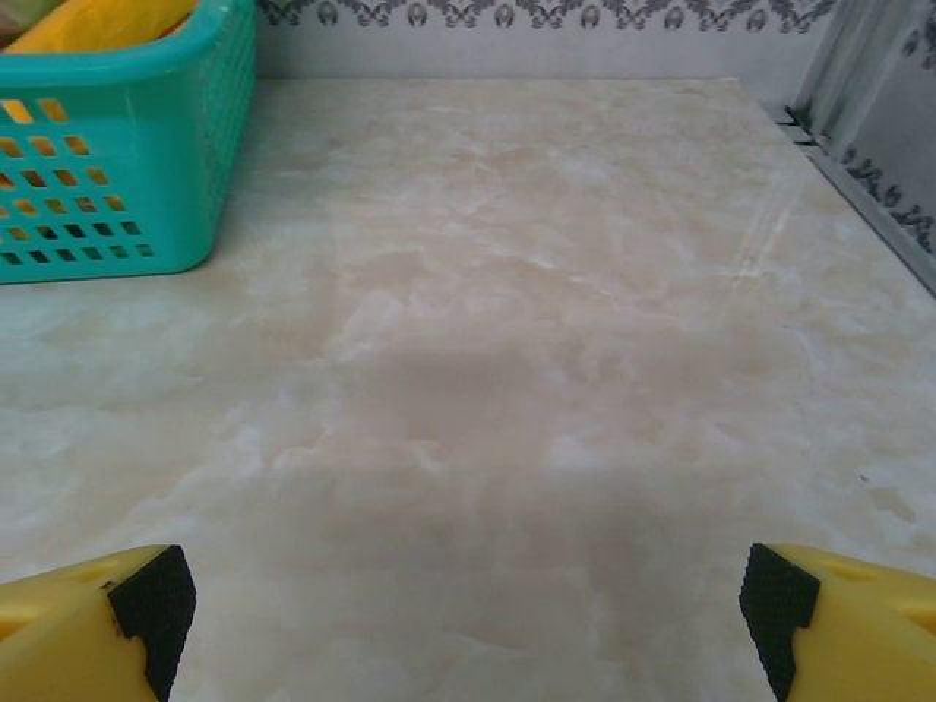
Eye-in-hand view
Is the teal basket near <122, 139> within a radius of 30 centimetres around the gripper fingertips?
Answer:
yes
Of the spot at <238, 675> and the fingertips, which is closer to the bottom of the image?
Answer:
the spot at <238, 675>
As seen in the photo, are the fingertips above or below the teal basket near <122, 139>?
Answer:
below
